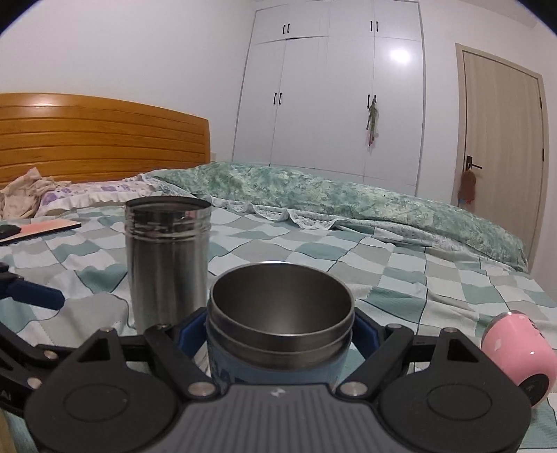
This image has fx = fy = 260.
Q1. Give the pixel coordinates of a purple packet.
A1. not in the image

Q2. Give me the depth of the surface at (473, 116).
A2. 141.6 cm

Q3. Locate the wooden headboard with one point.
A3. (97, 139)

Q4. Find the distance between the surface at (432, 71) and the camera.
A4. 146.4 cm

